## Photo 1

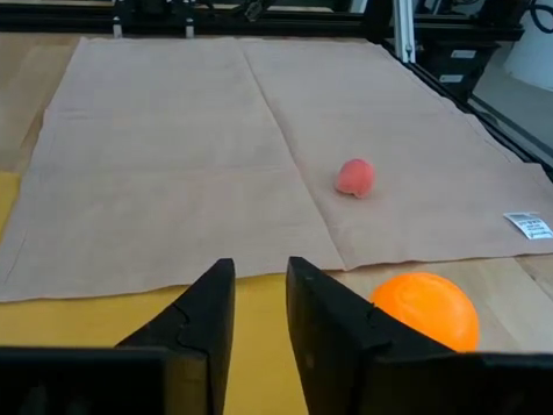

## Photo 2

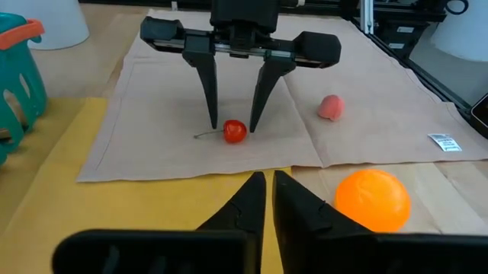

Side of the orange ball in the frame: right.
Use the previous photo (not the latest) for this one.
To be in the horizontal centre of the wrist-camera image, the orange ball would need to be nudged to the left.
